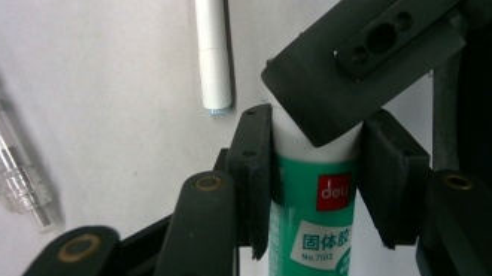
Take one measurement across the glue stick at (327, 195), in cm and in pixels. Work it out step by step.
Actual size ≈ 2.0 cm
Endpoints: (279, 194), (354, 197)
Size in the image = √((354 − 279)² + (197 − 194)²) = 75 px
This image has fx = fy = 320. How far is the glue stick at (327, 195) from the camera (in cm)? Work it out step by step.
Distance from the camera = focal length × actual size / size in the image = 320 × 2.0 / 75 = 8.5 cm
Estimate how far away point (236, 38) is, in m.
0.153
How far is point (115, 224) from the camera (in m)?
0.143
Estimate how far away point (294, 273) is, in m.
0.091
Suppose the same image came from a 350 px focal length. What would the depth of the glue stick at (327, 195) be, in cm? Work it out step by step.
Distance from the camera = focal length × actual size / size in the image = 350 × 2.0 / 75 = 9.3 cm
